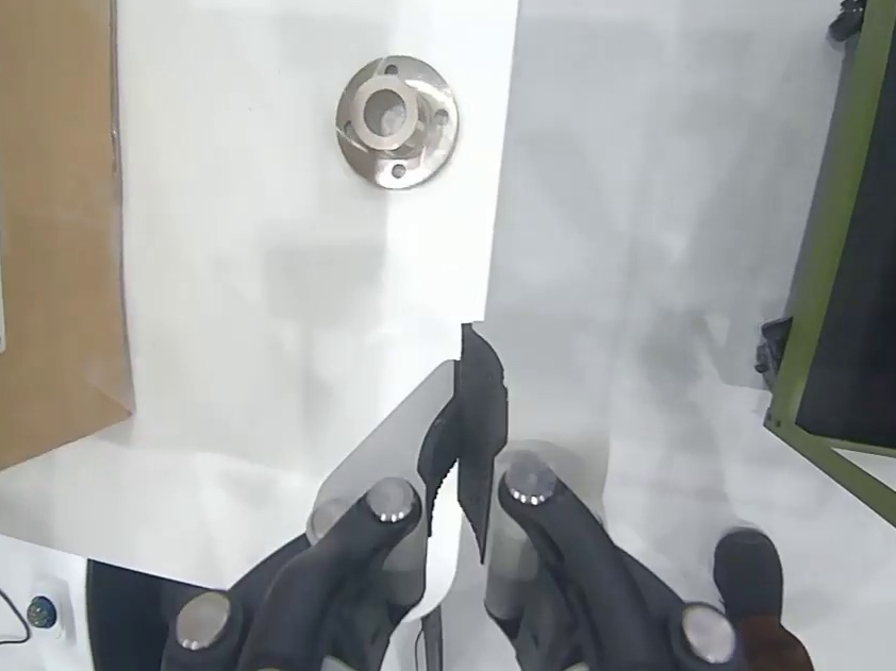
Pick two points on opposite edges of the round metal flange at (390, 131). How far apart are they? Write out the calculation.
Real span ≈ 5.5 cm
Opposite edges: (361, 175), (433, 68)
Span in the image = √((433 - 361)² + (175 - 68)²) = 129 px
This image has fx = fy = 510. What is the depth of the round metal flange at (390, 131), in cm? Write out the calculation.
Depth = focal length · real span / span in the image = 510 · 5.5 / 129 = 21.7 cm
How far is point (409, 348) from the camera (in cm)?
25.2
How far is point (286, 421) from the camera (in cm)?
27.5
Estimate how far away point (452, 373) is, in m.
0.119
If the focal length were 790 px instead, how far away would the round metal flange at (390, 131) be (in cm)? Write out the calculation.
Depth = focal length · real span / span in the image = 790 · 5.5 / 129 = 33.7 cm
